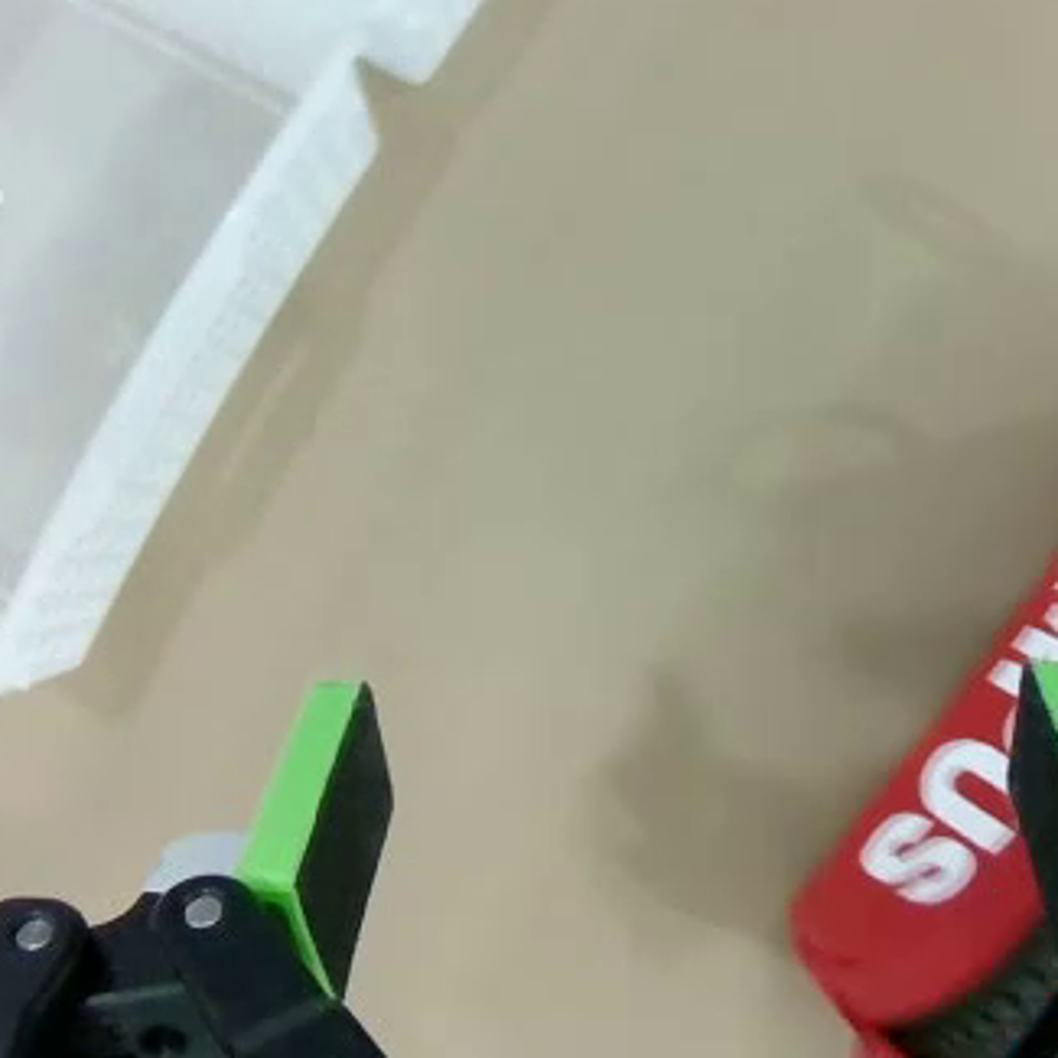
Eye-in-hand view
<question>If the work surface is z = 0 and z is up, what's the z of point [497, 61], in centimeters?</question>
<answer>About 0.0 cm</answer>
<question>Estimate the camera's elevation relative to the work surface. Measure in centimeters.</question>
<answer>About 34.3 cm</answer>
